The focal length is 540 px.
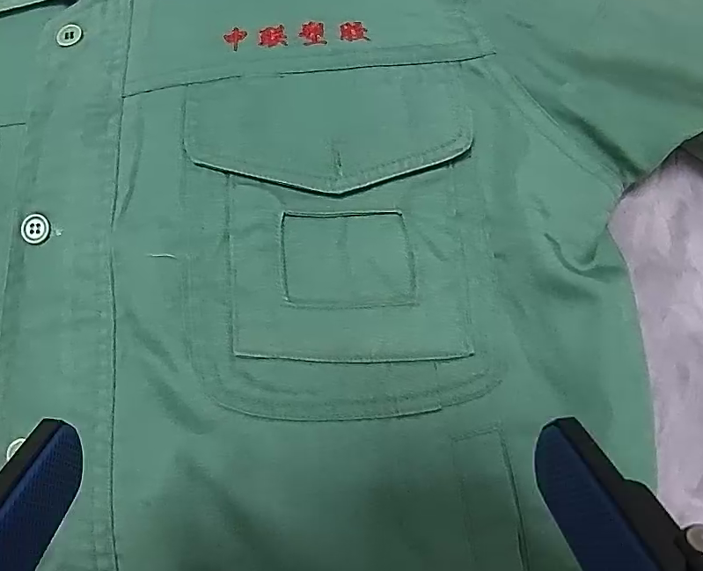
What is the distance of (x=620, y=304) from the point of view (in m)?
0.213

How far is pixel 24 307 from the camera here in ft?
0.708

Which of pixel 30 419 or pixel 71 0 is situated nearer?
pixel 30 419

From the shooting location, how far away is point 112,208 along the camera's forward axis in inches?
8.95

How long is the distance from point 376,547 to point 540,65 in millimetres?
228

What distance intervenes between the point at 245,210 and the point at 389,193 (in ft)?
0.205

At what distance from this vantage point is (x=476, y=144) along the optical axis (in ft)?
0.762

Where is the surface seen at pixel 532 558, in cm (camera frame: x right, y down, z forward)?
(7.8, 11.4, 19.8)

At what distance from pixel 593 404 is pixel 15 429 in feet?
0.810

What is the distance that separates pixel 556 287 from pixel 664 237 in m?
0.068

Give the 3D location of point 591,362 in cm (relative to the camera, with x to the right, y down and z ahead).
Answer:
(10.1, 3.2, 21.0)

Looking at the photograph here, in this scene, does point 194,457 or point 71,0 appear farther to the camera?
point 71,0

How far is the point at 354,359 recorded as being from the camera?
216 millimetres

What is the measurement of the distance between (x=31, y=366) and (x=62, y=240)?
0.060 meters

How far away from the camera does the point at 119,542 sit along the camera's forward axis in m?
0.190

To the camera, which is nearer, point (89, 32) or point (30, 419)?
point (30, 419)

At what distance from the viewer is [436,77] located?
9.39 inches

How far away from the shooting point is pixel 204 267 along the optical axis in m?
0.221

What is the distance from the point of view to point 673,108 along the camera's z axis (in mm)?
224

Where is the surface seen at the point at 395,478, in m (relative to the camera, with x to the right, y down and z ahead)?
(0.018, 0.077, 0.208)

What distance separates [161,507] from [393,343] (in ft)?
0.380
